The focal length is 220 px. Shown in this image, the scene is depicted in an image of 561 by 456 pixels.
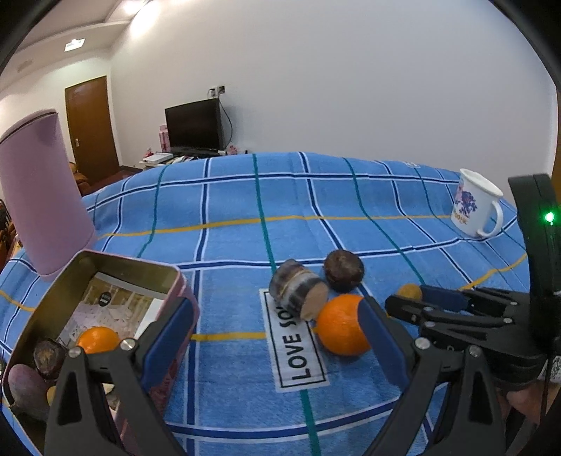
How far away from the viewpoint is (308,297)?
0.148 m

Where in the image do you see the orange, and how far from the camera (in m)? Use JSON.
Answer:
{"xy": [342, 330], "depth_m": 0.125}

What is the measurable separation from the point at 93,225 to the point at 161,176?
146 mm

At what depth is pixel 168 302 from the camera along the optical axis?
0.124 m

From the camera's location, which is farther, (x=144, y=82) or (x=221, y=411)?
(x=144, y=82)

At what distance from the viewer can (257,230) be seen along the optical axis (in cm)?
26.4

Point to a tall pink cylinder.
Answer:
(42, 200)

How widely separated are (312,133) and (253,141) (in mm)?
495

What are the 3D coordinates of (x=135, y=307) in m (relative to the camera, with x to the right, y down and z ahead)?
(-0.131, 0.064, 0.165)

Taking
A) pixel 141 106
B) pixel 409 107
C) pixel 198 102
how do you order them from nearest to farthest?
pixel 409 107 → pixel 198 102 → pixel 141 106

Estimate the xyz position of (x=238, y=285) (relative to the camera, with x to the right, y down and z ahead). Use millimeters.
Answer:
(-34, 42, 194)

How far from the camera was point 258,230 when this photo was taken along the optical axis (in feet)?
0.866

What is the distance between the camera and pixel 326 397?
112mm

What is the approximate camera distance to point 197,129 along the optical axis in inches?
62.32

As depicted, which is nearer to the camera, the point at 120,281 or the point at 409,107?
the point at 120,281

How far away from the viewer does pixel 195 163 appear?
31.9 cm

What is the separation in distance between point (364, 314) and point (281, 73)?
1.533 meters

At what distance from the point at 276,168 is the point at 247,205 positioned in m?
0.079

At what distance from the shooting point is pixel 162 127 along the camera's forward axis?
1.861 m

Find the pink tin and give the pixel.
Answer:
(53, 316)
